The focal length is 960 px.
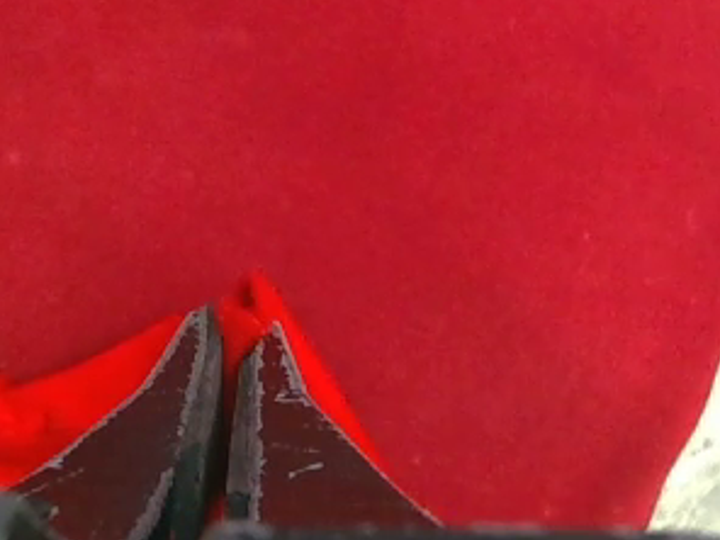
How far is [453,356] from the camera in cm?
23.8

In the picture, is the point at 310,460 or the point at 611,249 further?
the point at 611,249

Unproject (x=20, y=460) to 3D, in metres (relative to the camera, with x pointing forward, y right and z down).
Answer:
(0.223, -0.081, 0.046)

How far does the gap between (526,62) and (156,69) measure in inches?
4.09

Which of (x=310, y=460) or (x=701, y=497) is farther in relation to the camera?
(x=701, y=497)

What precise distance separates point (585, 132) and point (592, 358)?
62 mm

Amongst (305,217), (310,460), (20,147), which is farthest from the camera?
(305,217)

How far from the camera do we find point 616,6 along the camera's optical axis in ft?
0.94

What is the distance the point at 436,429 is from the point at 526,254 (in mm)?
51

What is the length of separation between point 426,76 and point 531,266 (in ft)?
0.18

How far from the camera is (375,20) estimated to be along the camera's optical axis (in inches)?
9.80

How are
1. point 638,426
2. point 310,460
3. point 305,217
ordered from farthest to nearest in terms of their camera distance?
point 638,426
point 305,217
point 310,460

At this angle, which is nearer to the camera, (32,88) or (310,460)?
(310,460)

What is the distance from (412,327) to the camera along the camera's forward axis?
9.28 inches

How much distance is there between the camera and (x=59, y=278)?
0.21 meters

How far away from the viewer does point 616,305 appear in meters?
0.26

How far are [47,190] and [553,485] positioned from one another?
0.466 ft

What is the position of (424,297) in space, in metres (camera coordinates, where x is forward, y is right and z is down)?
(0.238, 0.016, 0.007)

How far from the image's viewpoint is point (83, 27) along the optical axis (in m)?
0.22

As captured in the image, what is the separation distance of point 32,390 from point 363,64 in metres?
0.12

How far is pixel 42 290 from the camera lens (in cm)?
20.9

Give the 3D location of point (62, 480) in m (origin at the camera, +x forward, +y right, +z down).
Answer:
(0.082, -0.026, 0.018)

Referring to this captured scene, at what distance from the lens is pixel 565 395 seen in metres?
0.25
